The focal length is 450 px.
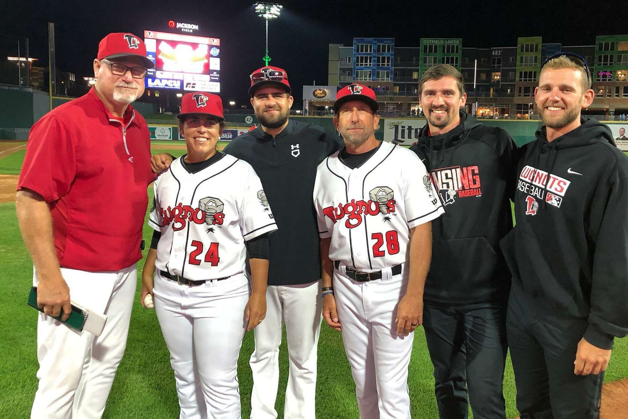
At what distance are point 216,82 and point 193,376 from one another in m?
34.4

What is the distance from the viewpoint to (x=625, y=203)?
6.27 ft

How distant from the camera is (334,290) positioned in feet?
8.63

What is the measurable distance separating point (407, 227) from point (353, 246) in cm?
32

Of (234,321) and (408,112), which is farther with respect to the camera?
(408,112)

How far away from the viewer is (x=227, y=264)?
2439 mm

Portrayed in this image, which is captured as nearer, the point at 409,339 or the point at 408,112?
the point at 409,339

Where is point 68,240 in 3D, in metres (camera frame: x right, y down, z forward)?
(-1.27, 0.16, 2.37)

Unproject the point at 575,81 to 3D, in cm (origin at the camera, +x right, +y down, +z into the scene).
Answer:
(131, -64, 220)

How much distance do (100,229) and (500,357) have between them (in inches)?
90.4

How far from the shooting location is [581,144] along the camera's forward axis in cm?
211

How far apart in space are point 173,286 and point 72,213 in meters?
0.65

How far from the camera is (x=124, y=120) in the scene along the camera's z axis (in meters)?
2.60

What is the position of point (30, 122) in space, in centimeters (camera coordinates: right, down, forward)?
(-2630, -811, 4199)

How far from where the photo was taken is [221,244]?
243 centimetres

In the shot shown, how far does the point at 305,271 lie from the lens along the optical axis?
283cm

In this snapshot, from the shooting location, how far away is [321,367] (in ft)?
12.7

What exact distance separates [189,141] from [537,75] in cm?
7080

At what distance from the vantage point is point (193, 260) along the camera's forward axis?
7.86 ft

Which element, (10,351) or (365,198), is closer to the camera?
(365,198)

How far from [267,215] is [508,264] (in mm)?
1353

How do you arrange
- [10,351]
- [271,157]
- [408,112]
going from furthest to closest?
[408,112] > [10,351] > [271,157]

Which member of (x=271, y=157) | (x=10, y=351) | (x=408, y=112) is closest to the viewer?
(x=271, y=157)
